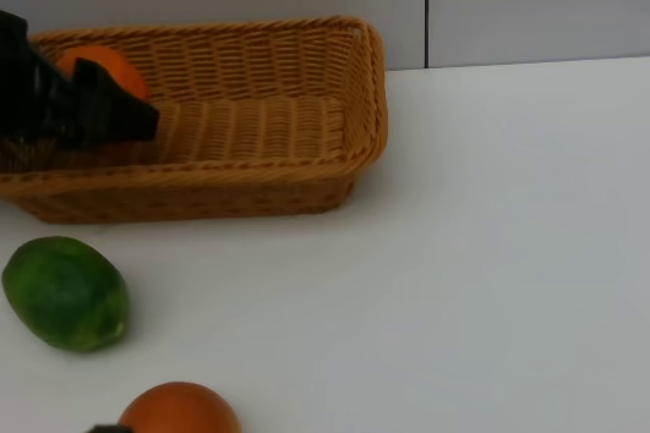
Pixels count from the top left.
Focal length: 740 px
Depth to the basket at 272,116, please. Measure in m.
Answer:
about 0.640 metres
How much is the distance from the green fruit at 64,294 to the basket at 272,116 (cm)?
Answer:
about 26.4 centimetres
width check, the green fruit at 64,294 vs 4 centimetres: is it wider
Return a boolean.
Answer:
true
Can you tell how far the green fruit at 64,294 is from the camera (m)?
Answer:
about 0.438 metres
